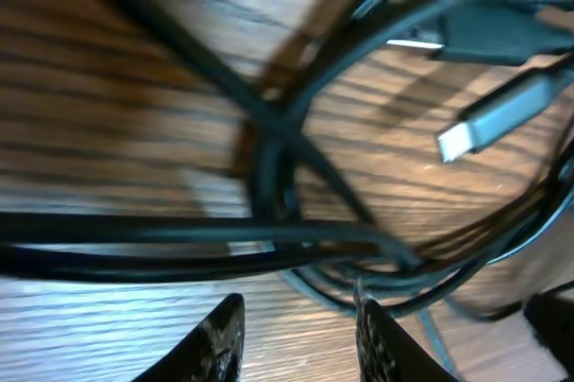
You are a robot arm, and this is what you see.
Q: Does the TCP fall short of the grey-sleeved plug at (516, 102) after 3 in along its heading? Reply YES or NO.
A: NO
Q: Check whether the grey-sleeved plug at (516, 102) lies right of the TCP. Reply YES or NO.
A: YES
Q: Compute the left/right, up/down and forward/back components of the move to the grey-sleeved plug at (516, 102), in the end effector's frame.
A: right: 2.4 in, up: 2.0 in and forward: 1.2 in
